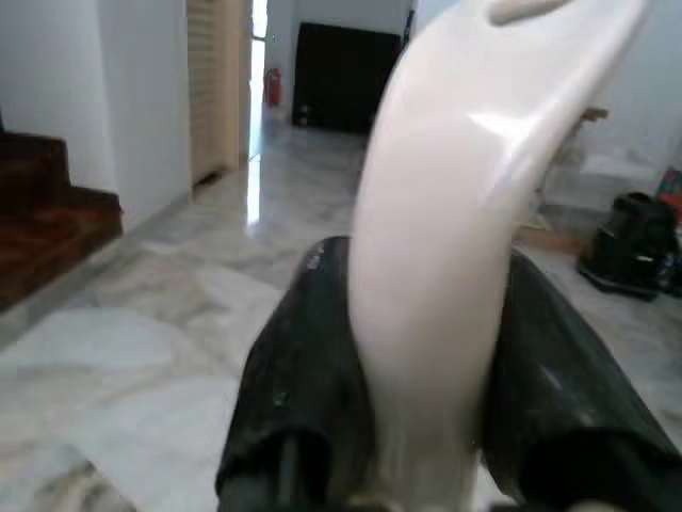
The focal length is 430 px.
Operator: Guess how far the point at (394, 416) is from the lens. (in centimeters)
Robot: 6
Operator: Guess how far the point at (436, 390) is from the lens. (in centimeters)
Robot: 6
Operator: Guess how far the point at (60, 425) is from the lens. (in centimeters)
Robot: 94
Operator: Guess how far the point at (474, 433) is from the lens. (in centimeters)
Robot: 6
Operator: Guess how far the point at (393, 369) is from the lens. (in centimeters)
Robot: 6
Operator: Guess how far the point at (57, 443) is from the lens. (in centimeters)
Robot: 90
